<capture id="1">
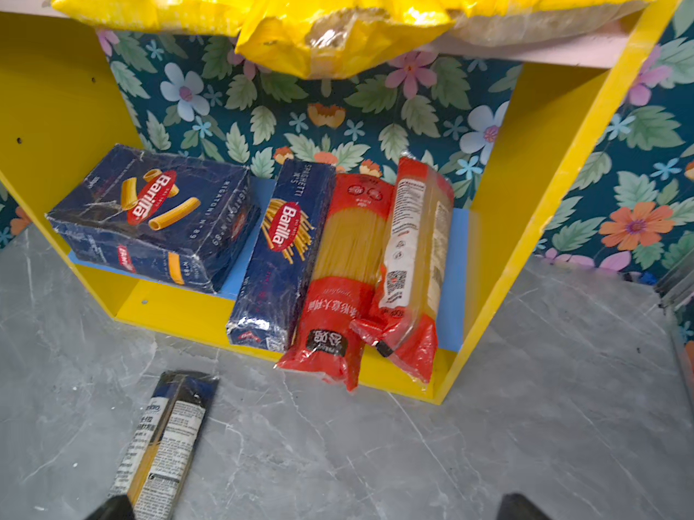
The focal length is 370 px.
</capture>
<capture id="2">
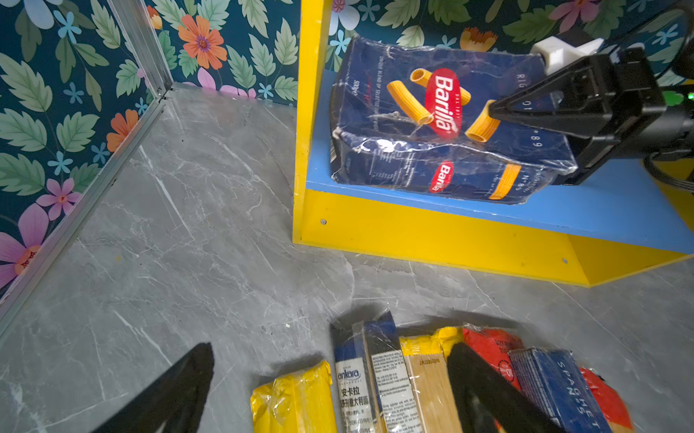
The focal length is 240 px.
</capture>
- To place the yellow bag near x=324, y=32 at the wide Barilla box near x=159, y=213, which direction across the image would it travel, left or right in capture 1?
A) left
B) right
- A)
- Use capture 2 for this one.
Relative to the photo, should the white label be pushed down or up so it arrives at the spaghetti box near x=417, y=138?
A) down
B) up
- B)
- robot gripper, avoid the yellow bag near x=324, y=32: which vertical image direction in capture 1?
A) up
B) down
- B)
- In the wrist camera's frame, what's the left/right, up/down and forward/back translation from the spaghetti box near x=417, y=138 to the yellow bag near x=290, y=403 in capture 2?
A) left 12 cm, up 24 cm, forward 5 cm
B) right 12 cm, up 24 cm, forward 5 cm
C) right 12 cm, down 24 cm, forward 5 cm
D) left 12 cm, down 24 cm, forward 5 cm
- D)
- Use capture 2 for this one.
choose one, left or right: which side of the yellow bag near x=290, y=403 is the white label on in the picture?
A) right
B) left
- A)
